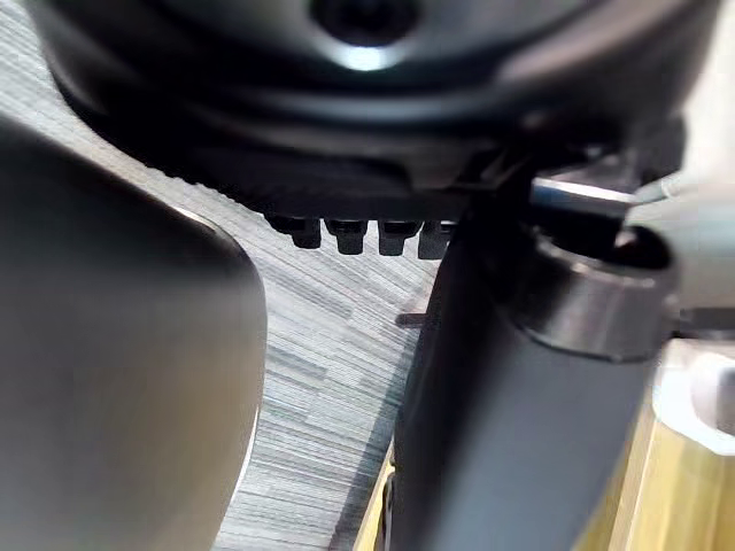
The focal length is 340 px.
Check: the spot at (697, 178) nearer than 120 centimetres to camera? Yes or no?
Yes
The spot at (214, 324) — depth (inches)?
4.1 inches
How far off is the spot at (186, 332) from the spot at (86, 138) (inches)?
21.5 inches
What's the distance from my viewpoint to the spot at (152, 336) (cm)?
8.3 centimetres
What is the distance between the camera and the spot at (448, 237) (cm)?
9.4 centimetres
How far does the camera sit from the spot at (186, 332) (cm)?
9.4 centimetres
